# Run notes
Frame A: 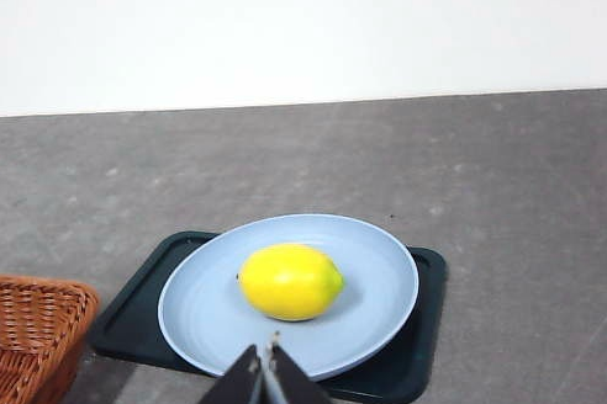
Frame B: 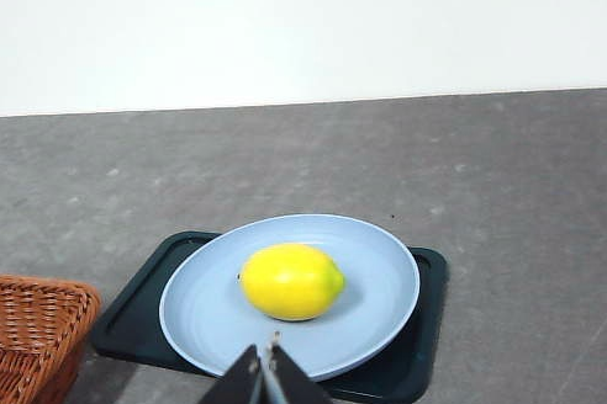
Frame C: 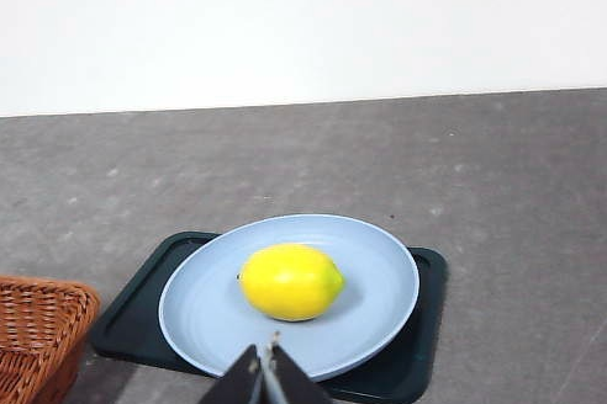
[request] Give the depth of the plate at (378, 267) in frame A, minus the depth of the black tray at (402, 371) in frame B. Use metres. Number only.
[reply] 0.073
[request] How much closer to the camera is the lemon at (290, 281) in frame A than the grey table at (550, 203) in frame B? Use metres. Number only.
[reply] 0.113
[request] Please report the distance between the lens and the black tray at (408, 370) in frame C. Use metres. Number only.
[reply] 0.369
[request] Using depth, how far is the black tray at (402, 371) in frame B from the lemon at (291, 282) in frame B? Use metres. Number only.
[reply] 0.094
